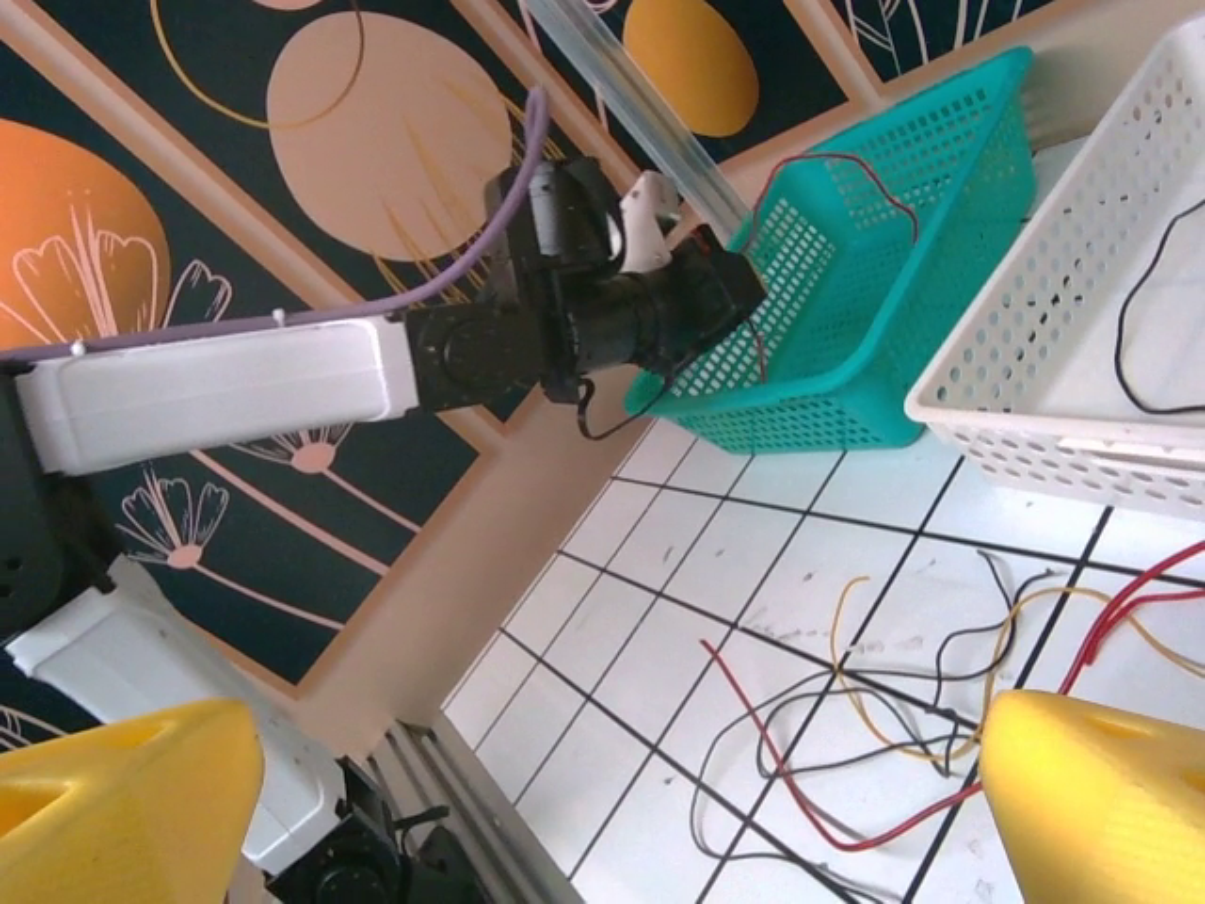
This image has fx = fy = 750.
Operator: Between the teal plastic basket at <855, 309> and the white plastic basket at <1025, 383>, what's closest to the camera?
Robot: The white plastic basket.
